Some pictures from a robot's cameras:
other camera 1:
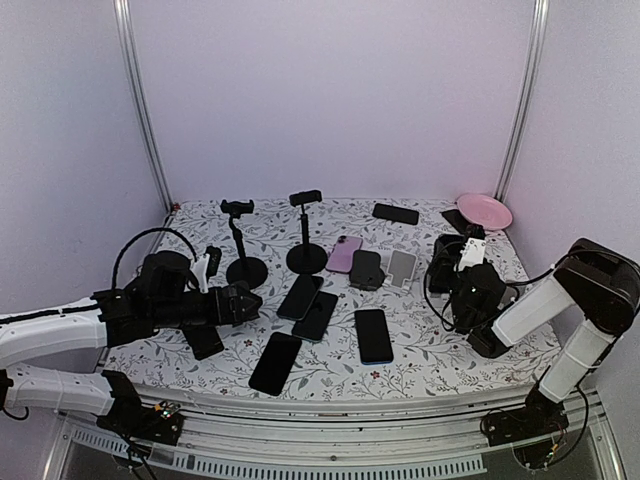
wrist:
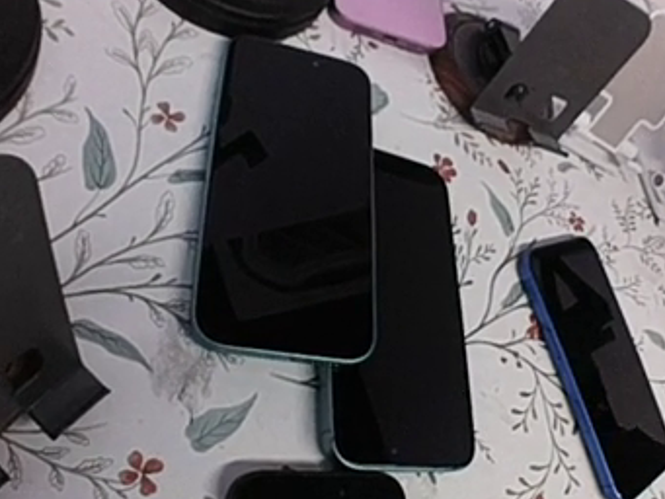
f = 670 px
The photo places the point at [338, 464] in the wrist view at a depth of 24 cm.
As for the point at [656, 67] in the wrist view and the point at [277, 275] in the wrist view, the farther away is the point at [656, 67] in the wrist view.
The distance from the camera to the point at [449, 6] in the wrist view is 40 cm.
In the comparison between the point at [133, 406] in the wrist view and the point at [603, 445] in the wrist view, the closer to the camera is the point at [133, 406] in the wrist view.
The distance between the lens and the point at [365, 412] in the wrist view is 25 cm.
